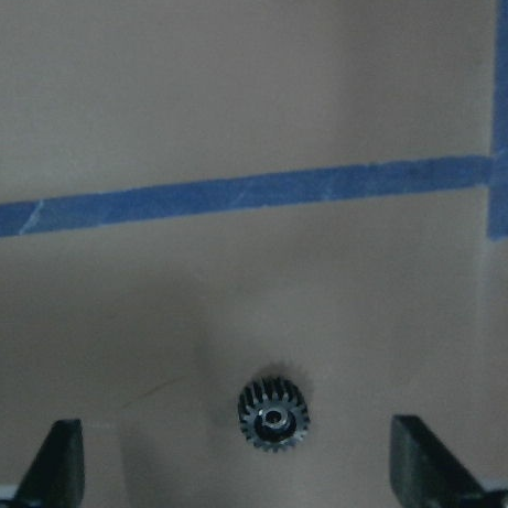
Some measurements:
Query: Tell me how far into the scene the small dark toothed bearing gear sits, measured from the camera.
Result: 0.163 m
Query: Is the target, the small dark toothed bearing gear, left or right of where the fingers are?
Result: right
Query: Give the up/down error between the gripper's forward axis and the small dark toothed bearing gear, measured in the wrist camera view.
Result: up by 0.005 m
